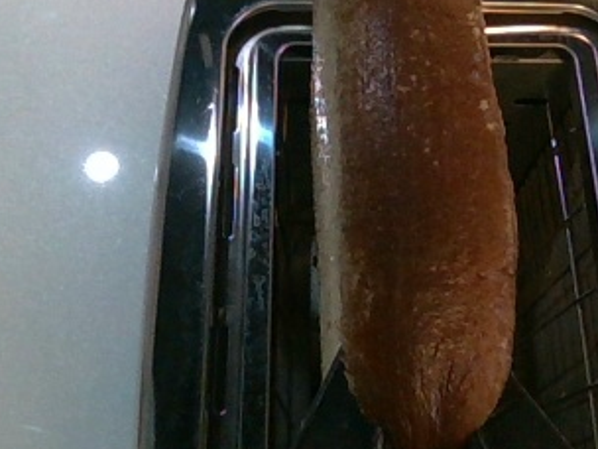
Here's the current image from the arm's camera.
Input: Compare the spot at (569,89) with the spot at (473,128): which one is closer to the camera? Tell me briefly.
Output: The spot at (473,128).
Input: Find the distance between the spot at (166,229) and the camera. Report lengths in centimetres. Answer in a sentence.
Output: I'd estimate 21.4 centimeters.
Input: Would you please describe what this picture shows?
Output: A piece of bread with a brown crust is held above the slots of a shiny metal toaster, which sits on a pale surface.
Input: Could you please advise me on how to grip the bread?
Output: Gently, without squeezing hard.
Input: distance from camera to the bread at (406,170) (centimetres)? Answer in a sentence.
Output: I'd estimate 8.2 centimeters.
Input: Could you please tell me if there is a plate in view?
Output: No, there is no plate in view.
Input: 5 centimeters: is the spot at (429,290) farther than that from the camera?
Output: Yes
